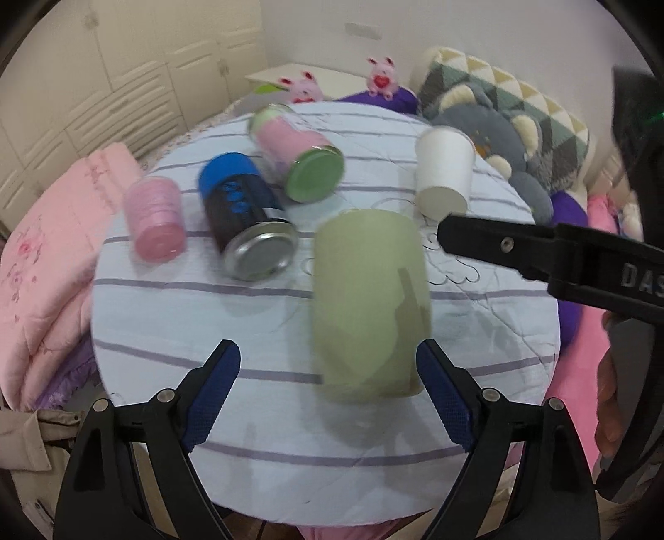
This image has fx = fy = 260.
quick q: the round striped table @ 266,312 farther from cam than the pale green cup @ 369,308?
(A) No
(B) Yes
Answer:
(B) Yes
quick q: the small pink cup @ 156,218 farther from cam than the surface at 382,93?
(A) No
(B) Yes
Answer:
(A) No
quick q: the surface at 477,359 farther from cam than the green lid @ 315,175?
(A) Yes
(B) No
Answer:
(B) No
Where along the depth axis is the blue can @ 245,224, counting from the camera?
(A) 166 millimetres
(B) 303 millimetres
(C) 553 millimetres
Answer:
(A) 166 millimetres
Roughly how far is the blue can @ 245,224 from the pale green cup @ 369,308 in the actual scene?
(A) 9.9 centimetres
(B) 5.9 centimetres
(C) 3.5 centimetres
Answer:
(A) 9.9 centimetres
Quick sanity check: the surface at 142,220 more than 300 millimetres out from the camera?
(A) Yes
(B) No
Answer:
(B) No
